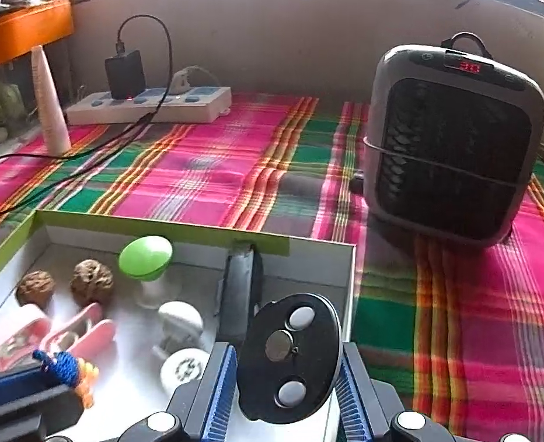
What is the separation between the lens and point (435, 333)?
183 mm

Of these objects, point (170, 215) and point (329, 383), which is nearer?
point (329, 383)

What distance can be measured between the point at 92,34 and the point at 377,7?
1.612 feet

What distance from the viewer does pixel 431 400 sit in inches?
5.89

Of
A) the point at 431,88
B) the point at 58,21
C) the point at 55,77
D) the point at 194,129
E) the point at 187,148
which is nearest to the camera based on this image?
the point at 431,88

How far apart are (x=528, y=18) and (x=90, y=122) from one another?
672mm

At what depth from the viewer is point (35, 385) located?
11.5 centimetres

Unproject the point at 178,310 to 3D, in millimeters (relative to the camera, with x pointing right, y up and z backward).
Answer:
(-47, -44, -173)

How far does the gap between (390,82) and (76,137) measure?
415mm

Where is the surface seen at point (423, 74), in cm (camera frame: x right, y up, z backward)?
(8.8, 8.9, -18.7)

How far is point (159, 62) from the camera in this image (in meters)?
0.559

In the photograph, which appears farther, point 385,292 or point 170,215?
point 170,215

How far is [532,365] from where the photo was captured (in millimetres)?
158

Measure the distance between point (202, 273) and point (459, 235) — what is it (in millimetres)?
175

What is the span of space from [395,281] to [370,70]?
15.45 inches

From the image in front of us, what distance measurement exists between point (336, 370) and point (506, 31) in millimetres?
557

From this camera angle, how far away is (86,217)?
8.91 inches

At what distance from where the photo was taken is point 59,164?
1.230ft

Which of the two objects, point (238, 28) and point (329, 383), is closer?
point (329, 383)

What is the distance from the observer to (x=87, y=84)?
601mm

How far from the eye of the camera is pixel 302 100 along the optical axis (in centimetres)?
48.5

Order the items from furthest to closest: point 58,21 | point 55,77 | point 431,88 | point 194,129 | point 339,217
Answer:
1. point 55,77
2. point 58,21
3. point 194,129
4. point 339,217
5. point 431,88

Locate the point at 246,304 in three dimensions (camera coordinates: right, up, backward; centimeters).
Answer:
(-1.3, -4.0, -17.2)
